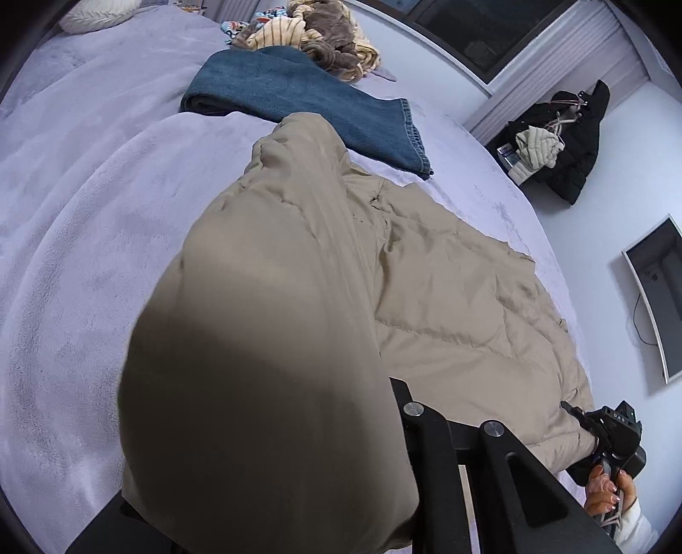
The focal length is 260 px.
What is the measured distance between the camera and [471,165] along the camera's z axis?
69.6 centimetres

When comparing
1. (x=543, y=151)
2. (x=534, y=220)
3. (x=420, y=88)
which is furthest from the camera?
(x=420, y=88)

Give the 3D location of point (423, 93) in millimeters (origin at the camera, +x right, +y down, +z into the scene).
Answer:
(520, -1237, 1260)

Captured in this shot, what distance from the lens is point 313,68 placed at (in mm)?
347

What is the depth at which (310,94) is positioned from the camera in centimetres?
33.1

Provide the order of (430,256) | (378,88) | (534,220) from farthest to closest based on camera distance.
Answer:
(534,220)
(378,88)
(430,256)

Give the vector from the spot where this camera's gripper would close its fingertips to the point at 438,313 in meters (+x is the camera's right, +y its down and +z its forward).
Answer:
(0.075, -0.017, 0.061)

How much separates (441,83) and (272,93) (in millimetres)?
1526

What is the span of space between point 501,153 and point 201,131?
5.759ft

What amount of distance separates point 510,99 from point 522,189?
763 mm

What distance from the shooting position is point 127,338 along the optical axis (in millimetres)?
115

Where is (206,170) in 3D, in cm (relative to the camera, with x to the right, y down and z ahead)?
(-12.1, -10.9, 19.9)

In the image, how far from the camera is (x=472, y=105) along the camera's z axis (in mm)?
1247

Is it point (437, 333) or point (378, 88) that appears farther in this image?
point (378, 88)

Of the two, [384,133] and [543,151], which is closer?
[384,133]

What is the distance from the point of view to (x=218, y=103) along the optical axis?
0.791ft

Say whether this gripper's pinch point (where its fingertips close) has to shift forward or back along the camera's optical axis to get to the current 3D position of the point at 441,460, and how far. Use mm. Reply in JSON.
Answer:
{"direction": "back", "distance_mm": 82}

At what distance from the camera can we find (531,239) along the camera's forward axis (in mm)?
662

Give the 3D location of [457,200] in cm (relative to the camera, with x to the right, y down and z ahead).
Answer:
(22.8, -17.7, 46.1)

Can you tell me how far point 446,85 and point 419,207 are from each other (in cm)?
160.4

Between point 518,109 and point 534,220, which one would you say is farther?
point 518,109

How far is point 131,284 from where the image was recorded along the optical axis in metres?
0.129

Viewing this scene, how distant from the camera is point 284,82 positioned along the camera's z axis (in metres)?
0.312

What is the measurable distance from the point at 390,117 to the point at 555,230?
1.592m

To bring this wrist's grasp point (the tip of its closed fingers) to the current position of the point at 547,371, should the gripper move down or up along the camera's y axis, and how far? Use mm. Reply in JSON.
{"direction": "down", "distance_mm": 61}

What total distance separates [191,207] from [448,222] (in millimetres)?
257

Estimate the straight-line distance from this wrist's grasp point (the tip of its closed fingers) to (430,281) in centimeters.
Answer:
11.5
